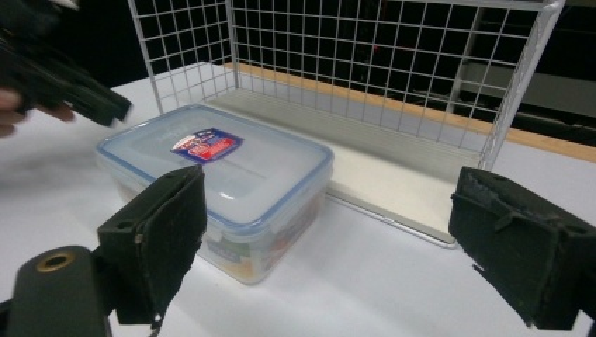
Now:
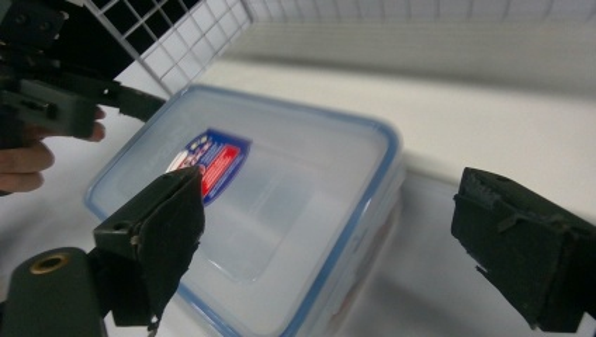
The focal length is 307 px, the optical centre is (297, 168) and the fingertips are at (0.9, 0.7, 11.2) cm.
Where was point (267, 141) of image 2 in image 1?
[254, 141]
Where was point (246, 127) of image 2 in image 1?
[240, 132]
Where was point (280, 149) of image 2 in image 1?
[262, 146]
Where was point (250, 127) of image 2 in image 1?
[243, 133]
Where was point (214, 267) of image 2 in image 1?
[212, 191]
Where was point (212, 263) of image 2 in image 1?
[210, 191]
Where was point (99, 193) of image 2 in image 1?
[112, 144]
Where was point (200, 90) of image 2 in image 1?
[204, 109]
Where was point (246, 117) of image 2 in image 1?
[241, 128]
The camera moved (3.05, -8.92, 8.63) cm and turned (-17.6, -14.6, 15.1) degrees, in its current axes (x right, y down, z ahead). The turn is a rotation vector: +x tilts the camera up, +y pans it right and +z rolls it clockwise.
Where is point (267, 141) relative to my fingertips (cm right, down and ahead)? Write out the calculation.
Match in image 1: (254, 141)
Lens distortion: small
Corrected for the turn = (254, 141) rotated by (17.6, 14.6, -15.1) degrees = (313, 44)
Disparity in y = 44 - 141 = -97 px
Pixels from centre = 44 - 168 = -124 px
Depth = (focal length · move down - pixels from centre · move ahead) / disparity = (307 · (-8.92) - (-124) · 8.63) / (-97) = (-2738.44 - (-1070.12)) / (-97) = -1668.32 / (-97) = 17.2 cm
Right of the camera = (x - centre x) · depth / focal length = (267 - 297) · 17.2 / 307 = -1.7 cm
Down from the camera = (y - centre y) · depth / focal length = (141 - 168) · 17.2 / 307 = -1.5 cm
Offset = (right, down, depth) - fingertips = (-1.7, -1.5, 17.2) - (0.9, 0.7, 11.2) = (-2.6, -2.2, 6.0) cm
Is that point where the fingertips would close? no
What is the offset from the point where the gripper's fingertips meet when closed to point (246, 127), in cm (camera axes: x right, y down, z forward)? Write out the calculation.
Match in image 1: (240, 132)
Lens distortion: small
Corrected for the turn = (240, 132) rotated by (17.6, 14.6, -15.1) degrees = (296, 39)
Disparity in y = 39 - 127 = -88 px
Pixels from centre = 39 - 168 = -129 px
Depth = (focal length · move down - pixels from centre · move ahead) / disparity = (307 · (-8.92) - (-129) · 8.63) / (-88) = (-2738.44 - (-1113.27)) / (-88) = -1625.17 / (-88) = 18.5 cm
Right of the camera = (x - centre x) · depth / focal length = (246 - 297) · 18.5 / 307 = -3.1 cm
Down from the camera = (y - centre y) · depth / focal length = (127 - 168) · 18.5 / 307 = -2.5 cm
Offset = (right, down, depth) - fingertips = (-3.1, -2.5, 18.5) - (0.9, 0.7, 11.2) = (-4.0, -3.2, 7.3) cm
Is that point where the fingertips would close? no
